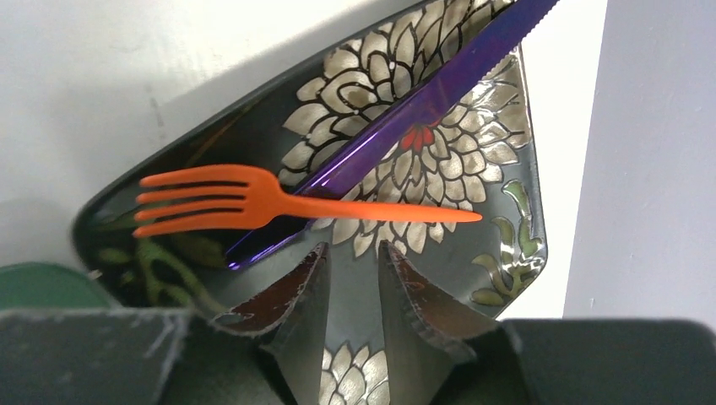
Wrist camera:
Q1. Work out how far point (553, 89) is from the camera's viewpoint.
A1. about 24.0 cm

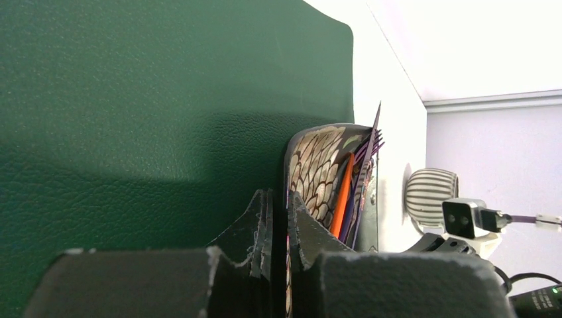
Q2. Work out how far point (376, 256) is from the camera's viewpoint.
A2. about 3.3 cm

